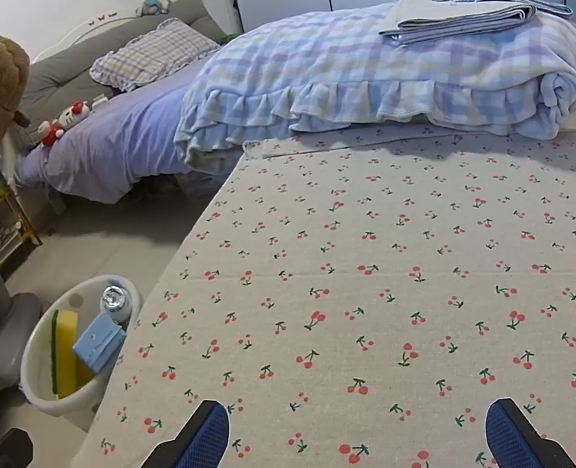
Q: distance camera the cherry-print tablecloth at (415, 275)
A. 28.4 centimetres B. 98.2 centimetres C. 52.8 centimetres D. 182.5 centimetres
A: A. 28.4 centimetres
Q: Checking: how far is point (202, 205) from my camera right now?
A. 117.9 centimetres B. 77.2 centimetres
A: A. 117.9 centimetres
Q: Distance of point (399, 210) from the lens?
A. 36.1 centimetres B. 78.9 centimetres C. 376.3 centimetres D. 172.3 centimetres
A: A. 36.1 centimetres
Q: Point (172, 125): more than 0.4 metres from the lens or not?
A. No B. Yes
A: B. Yes
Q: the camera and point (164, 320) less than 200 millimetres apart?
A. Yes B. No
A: B. No
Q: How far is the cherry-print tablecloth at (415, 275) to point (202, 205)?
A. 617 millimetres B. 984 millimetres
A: B. 984 millimetres
